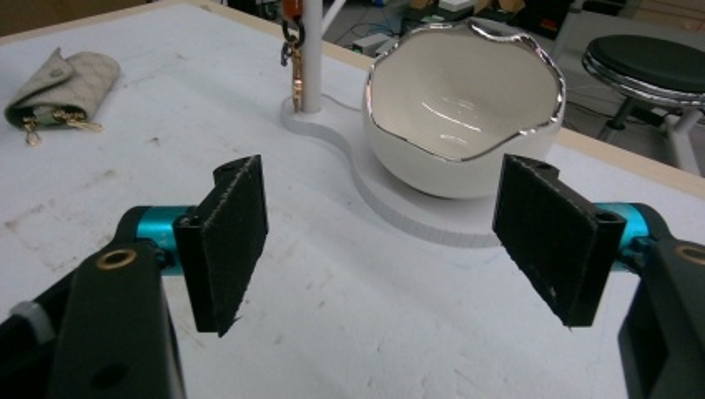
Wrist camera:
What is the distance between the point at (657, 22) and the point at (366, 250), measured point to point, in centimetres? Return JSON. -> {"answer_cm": 216.6}
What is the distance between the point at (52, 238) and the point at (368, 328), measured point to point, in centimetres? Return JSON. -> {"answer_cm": 21.6}
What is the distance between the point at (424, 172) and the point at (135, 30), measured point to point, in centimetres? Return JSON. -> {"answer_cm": 48.8}
